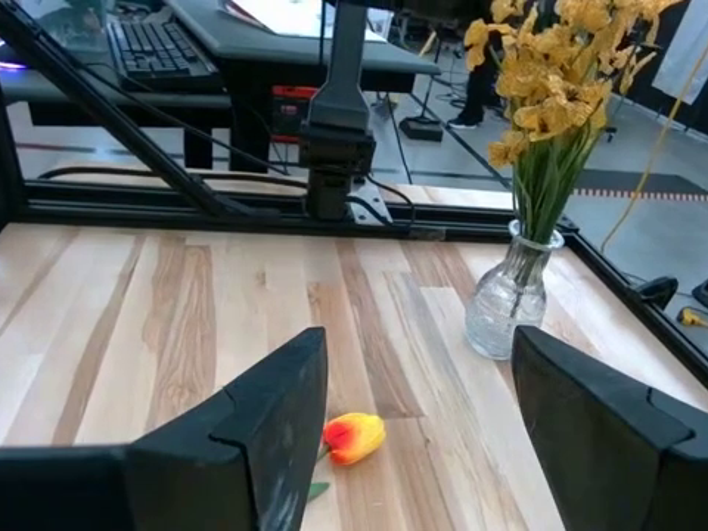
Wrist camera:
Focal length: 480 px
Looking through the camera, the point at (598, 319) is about 0.56 m away.
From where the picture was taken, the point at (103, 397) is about 0.38 m away.
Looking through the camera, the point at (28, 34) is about 0.46 m away.
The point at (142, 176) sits 0.69 m from the camera.
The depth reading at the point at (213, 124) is 0.93 m.
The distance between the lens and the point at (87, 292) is 0.48 m.
